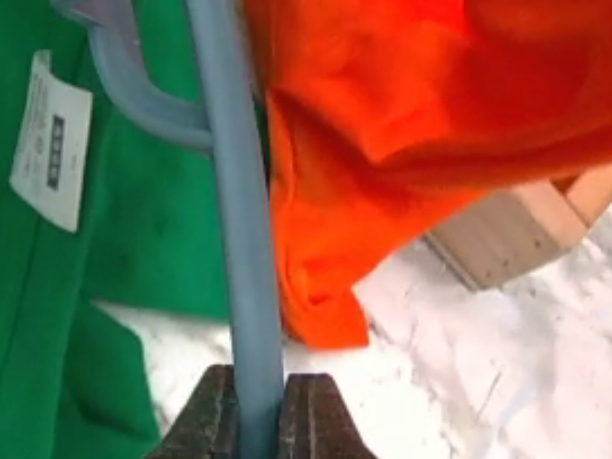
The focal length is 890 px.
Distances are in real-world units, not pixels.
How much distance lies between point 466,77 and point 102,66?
0.464 feet

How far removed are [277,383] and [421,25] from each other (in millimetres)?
178

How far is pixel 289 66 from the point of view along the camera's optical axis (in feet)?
0.930

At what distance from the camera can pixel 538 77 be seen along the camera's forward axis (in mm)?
210

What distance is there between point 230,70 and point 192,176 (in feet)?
0.501

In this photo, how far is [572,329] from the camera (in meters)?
0.353

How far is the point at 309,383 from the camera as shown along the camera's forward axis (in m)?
0.134

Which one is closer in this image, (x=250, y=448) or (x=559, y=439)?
(x=250, y=448)

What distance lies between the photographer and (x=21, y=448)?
8.07 inches

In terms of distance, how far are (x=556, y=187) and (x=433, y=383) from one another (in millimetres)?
81

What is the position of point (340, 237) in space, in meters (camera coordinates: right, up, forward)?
(0.011, -0.003, 0.270)

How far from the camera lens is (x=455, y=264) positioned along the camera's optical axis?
33.3 centimetres

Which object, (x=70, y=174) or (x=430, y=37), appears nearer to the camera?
(x=70, y=174)

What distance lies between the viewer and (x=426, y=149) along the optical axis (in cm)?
23.1

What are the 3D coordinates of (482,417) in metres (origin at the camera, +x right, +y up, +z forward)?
(0.065, -0.069, 0.321)

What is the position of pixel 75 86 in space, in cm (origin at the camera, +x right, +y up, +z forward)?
(-4.8, 2.9, 18.5)

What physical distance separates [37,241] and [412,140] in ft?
0.338

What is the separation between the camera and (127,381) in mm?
264

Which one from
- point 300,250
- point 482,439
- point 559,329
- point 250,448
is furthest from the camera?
point 559,329

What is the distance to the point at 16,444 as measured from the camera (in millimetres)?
205

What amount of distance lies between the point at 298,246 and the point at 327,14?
0.075 meters

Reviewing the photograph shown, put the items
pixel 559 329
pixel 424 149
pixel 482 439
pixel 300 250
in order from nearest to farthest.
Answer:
1. pixel 424 149
2. pixel 300 250
3. pixel 482 439
4. pixel 559 329

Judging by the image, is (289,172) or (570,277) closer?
(289,172)
